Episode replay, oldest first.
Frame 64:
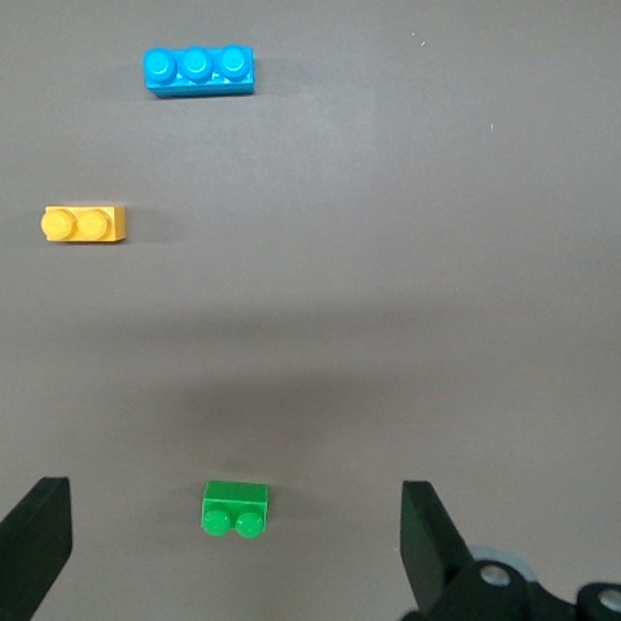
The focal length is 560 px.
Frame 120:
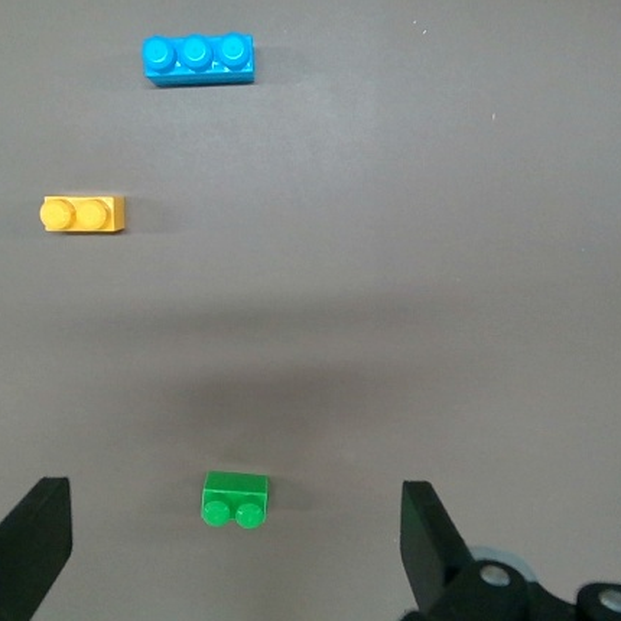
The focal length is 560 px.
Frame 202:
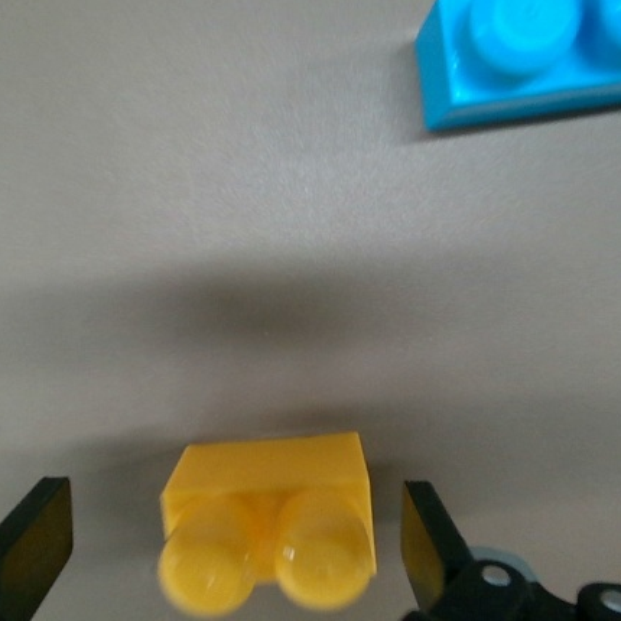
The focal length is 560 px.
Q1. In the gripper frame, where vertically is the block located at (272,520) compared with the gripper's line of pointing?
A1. 7 millimetres down

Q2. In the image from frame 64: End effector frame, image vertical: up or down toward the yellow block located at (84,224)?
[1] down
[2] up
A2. 2

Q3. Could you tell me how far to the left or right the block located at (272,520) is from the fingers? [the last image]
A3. 10 millimetres right

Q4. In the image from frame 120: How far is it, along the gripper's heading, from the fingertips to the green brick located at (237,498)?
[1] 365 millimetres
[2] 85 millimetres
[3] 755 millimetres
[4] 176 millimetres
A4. 1

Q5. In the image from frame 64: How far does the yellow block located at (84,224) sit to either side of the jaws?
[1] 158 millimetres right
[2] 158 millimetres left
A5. 2

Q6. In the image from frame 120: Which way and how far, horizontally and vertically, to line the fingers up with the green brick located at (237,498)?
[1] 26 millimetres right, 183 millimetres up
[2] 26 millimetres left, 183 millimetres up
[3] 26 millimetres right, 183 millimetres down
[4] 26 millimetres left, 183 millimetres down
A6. 4

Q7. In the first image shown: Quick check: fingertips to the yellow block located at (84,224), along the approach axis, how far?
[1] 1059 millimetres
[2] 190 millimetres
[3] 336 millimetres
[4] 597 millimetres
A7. 3

